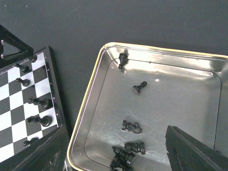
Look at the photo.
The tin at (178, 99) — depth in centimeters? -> 21.6 cm.
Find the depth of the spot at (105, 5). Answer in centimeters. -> 31.2 cm.
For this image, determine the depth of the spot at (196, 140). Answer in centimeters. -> 6.9 cm.
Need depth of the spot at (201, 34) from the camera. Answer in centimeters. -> 23.8 cm.
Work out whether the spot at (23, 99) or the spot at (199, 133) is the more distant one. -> The spot at (23, 99).
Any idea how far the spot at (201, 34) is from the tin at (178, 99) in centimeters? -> 12.4 cm.
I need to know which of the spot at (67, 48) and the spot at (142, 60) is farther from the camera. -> The spot at (67, 48).
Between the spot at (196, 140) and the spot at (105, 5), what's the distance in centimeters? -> 32.4 cm.
